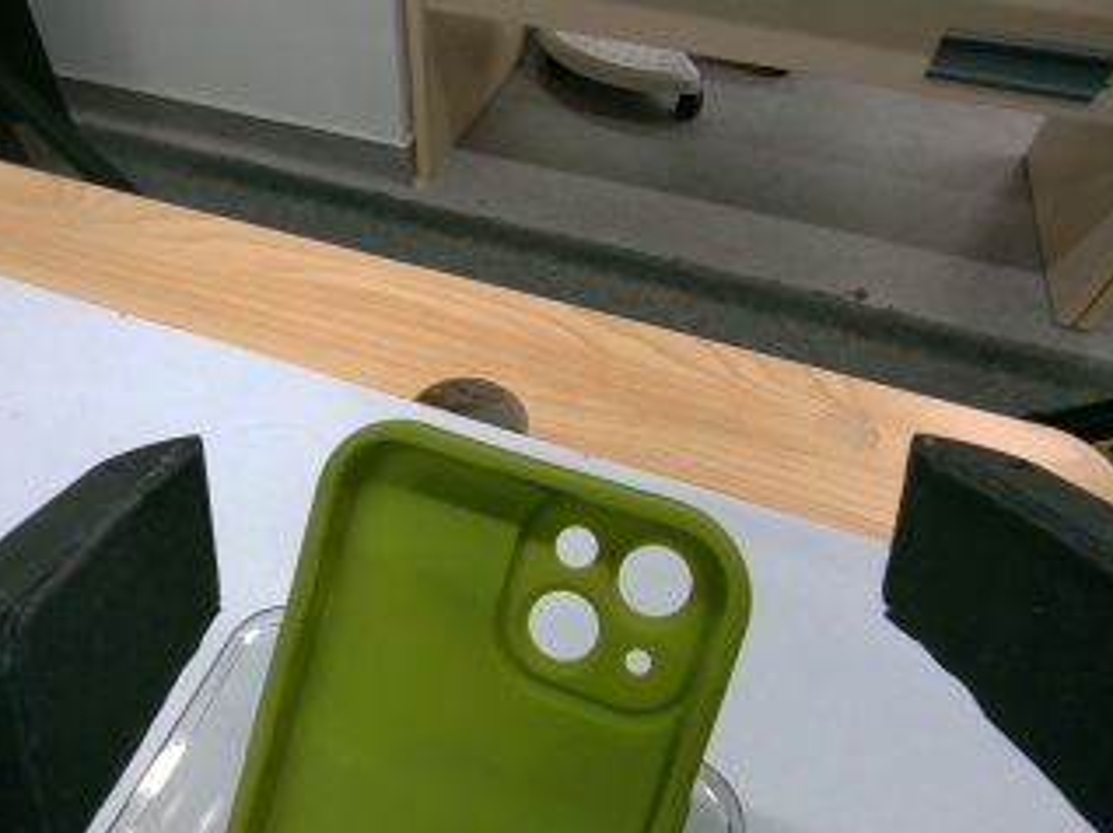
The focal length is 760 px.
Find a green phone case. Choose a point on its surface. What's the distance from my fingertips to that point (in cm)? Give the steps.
Where the fingertips would meet: pixel (545, 463), depth ~ 11.2 cm
Green phone case: pixel (446, 729), depth ~ 13.8 cm
Forward = object depth - fingertip depth = 13.8 - 11.2 = 2.6 cm
Right of the fingertips ~ -1.6 cm
Down from the fingertips ~ 5.0 cm
Total distance = sqrt(forward**2 + right**2 + down**2) = sqrt(2.6**2 + (-1.6)**2 + 5.0**2) = 5.9 cm
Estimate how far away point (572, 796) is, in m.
0.133
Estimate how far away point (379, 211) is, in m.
1.450
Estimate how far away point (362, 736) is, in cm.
14.0
